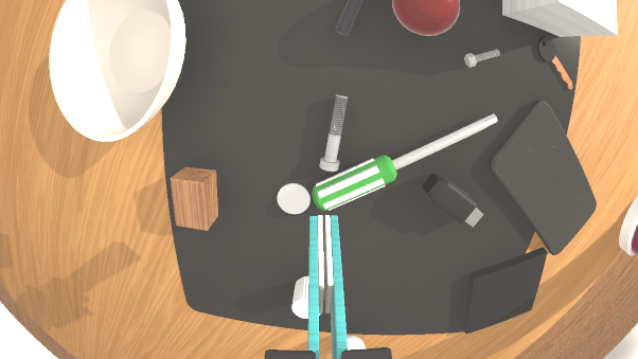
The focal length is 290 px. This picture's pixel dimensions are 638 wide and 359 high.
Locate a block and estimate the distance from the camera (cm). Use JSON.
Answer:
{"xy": [195, 198], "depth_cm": 17.6}

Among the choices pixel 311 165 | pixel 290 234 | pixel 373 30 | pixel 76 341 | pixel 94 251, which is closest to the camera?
pixel 373 30

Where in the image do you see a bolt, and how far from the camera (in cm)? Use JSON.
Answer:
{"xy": [334, 136], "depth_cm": 17.4}

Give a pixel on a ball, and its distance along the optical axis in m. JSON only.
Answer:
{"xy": [426, 7], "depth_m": 0.119}

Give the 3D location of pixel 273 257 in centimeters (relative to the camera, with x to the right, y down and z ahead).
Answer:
(-3.6, 6.3, 22.0)

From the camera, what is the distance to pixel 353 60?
0.544 feet

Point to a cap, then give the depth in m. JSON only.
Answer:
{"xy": [301, 298], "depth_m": 0.202}

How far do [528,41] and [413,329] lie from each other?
275 mm

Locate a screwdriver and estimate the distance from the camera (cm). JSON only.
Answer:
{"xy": [383, 169], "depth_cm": 17.2}

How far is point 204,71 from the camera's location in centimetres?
17.0

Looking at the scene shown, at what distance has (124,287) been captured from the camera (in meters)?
0.250

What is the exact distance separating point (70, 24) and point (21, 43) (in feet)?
0.471

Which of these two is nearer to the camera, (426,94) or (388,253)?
(426,94)

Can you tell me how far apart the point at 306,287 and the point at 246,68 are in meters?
0.166

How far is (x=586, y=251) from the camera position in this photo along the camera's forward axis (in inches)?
8.50

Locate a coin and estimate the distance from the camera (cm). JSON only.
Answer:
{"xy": [294, 198], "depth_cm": 19.9}

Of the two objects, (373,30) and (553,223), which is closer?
(373,30)

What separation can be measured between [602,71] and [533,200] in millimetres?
141

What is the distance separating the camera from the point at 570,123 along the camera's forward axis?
0.170 m

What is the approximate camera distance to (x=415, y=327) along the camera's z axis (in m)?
0.248

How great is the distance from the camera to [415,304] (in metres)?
0.236

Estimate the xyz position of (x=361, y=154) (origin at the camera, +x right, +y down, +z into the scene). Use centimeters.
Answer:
(2.8, -1.7, 18.7)

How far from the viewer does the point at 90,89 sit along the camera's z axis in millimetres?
155
